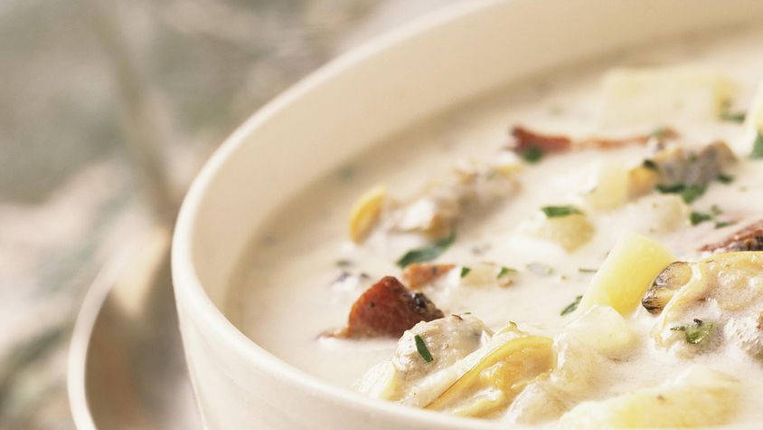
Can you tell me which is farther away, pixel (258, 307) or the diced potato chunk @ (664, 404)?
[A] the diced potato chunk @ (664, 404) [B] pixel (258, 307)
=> [B]
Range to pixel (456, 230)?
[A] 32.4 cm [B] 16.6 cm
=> [A]
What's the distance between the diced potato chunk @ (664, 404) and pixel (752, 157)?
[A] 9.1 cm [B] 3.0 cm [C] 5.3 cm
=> [A]
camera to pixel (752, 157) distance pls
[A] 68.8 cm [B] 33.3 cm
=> [B]
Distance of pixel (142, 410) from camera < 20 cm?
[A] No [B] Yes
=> [A]
